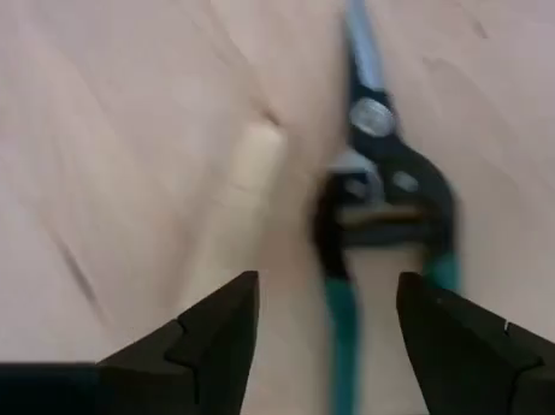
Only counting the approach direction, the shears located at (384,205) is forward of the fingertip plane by 2.4 centimeters.
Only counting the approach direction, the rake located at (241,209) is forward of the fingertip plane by 3.0 centimeters.
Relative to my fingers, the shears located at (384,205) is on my right.
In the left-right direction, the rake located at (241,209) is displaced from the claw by 2.7 centimeters to the left.
